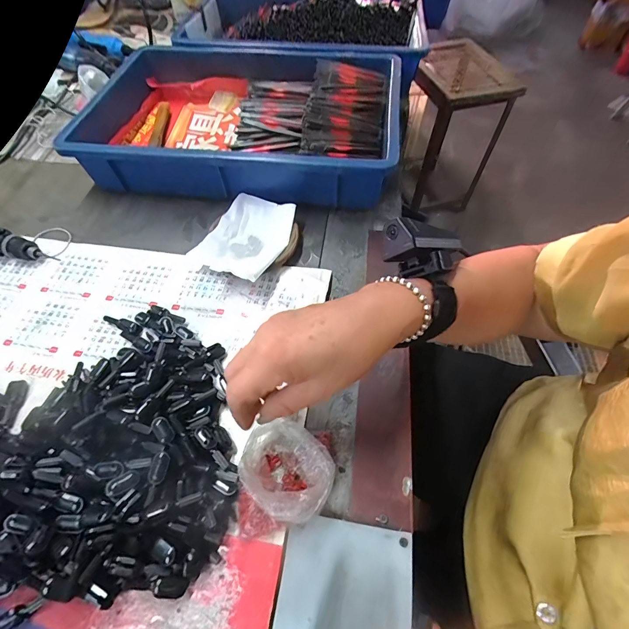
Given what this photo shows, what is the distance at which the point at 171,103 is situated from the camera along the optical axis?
63.6 centimetres

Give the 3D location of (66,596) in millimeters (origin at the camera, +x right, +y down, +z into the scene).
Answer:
(-173, 196, 241)

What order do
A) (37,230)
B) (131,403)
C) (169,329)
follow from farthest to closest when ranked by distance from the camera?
(37,230) > (169,329) > (131,403)

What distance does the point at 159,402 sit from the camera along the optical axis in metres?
0.304

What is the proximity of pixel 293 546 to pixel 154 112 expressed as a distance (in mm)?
678

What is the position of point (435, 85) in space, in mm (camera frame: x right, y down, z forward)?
(375, -712, 1081)

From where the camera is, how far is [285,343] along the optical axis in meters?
0.220

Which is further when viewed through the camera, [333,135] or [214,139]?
[214,139]

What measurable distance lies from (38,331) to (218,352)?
0.207m

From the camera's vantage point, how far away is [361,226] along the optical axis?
0.450 m

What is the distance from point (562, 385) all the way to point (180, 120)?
694 mm

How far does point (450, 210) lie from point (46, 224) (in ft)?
4.440

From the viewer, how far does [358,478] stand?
0.966 feet

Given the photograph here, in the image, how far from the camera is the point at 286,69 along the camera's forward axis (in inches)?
22.82

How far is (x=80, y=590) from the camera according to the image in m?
0.245

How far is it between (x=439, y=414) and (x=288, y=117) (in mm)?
491

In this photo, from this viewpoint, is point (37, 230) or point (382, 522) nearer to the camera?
point (382, 522)

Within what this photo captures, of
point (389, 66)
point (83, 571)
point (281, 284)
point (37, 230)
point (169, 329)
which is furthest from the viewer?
point (389, 66)

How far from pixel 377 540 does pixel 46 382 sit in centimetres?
34.3

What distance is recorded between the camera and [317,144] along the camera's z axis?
16.79 inches

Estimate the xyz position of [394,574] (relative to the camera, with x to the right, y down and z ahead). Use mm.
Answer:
(58, 189, 251)

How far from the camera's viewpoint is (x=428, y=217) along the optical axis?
1.306 m

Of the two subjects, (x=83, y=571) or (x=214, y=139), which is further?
(x=214, y=139)
